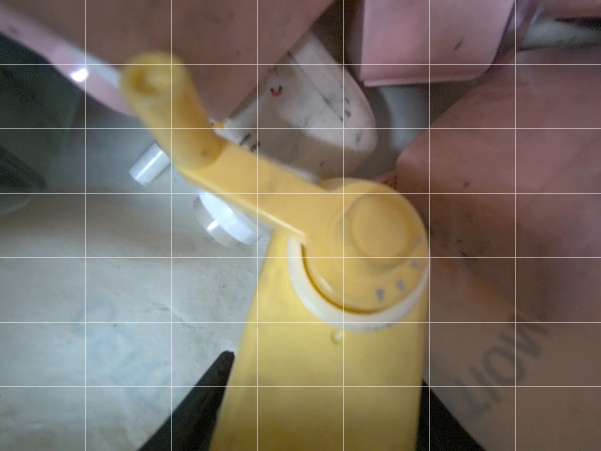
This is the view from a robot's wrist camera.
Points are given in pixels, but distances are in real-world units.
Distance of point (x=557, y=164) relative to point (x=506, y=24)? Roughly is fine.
2 inches.
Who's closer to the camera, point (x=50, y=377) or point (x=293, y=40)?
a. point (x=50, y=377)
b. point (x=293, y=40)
b
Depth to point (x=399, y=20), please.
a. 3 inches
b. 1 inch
a
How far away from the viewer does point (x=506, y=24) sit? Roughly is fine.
3 inches.
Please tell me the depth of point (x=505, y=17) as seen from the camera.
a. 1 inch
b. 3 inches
b
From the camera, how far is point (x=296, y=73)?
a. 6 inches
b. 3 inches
b
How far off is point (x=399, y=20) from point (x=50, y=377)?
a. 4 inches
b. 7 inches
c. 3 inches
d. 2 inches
b
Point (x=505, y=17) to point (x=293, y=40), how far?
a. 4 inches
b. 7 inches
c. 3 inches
c
